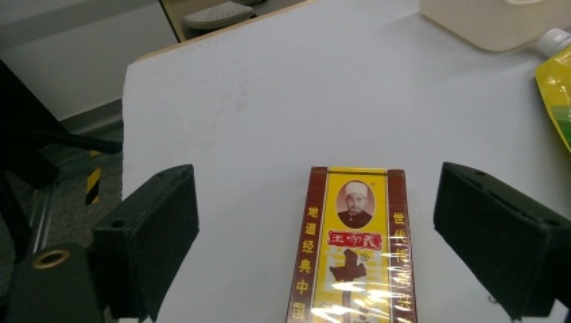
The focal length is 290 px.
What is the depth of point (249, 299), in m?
0.17
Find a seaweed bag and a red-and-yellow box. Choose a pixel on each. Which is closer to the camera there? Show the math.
Seaweed bag: pixel (554, 43), depth ≈ 24.6 cm
Red-and-yellow box: pixel (353, 281), depth ≈ 14.1 cm
Depths: 14.1 < 24.6
Answer: red-and-yellow box
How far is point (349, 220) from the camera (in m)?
0.16
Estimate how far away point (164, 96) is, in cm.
32.5
